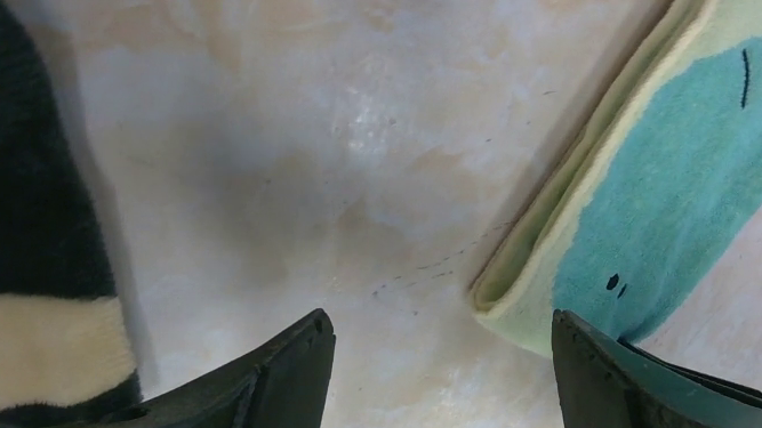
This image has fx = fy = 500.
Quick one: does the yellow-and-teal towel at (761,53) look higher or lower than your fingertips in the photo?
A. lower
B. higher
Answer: B
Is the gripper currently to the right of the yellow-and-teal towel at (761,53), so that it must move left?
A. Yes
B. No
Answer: B
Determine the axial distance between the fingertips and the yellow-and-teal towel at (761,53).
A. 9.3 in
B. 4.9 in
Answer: B
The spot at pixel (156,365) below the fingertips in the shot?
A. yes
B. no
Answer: A
